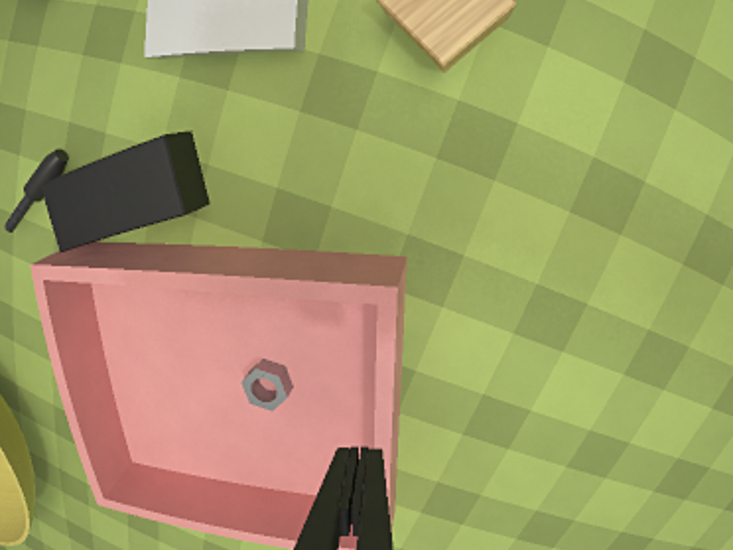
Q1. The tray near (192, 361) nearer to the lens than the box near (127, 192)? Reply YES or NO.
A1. NO

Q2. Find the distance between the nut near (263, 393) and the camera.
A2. approx. 228mm

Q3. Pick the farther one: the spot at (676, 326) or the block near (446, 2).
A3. the spot at (676, 326)

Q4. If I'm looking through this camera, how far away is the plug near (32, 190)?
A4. approx. 210mm

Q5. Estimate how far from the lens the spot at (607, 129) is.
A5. approx. 175mm

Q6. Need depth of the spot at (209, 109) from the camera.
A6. approx. 198mm

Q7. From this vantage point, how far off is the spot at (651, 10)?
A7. approx. 157mm

